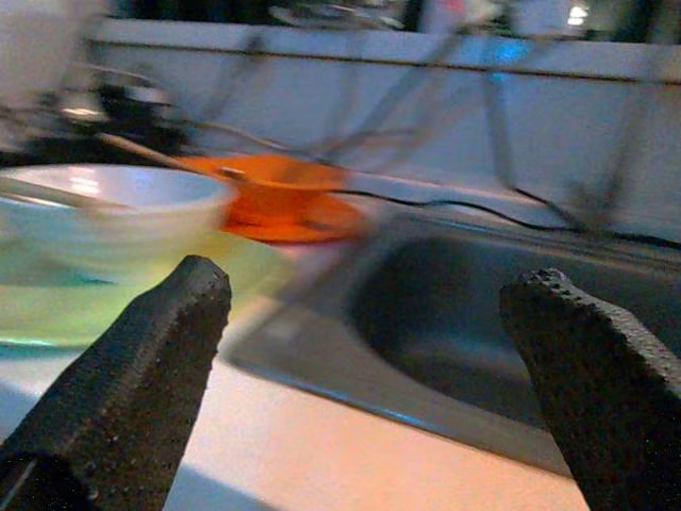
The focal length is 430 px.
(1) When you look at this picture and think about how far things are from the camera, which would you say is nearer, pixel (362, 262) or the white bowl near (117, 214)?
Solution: The white bowl near (117, 214)
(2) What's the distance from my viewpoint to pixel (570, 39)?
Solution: 47.9 cm
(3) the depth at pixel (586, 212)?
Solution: 50.6 cm
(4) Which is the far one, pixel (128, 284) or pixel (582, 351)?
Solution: Pixel (128, 284)
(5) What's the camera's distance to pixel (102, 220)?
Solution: 24.3 cm
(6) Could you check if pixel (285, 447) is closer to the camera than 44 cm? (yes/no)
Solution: Yes
